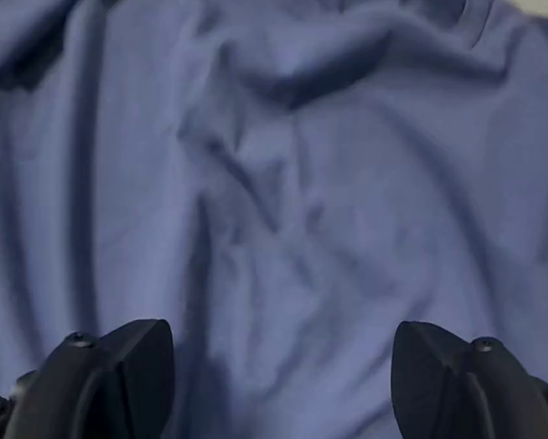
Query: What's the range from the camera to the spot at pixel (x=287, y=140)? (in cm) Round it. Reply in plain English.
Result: The spot at pixel (x=287, y=140) has a depth from the camera of 18 centimeters.
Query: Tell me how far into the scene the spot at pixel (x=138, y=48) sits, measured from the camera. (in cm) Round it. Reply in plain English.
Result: The spot at pixel (x=138, y=48) has a depth from the camera of 20 centimeters.
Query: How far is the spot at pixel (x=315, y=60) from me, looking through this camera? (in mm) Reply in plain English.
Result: The distance between the lens and the spot at pixel (x=315, y=60) is 178 millimeters.
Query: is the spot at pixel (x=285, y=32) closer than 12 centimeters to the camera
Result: No
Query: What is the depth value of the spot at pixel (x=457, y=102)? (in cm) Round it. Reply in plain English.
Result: The spot at pixel (x=457, y=102) lies at roughly 19 centimeters from the camera.
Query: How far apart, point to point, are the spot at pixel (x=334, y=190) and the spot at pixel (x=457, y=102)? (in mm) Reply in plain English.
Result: The straight-line distance between the spot at pixel (x=334, y=190) and the spot at pixel (x=457, y=102) is 97 millimeters.
